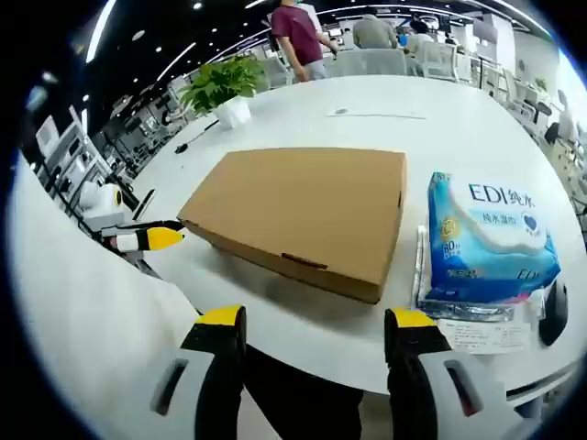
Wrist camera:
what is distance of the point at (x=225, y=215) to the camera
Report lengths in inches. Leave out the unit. 8.4
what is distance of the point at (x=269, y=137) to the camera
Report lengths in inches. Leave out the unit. 20.6
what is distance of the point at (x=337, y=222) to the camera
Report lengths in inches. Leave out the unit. 6.4
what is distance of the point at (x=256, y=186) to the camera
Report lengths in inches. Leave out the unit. 8.9
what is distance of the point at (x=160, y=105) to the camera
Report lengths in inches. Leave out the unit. 131.4
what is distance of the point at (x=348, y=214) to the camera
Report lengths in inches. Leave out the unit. 6.5
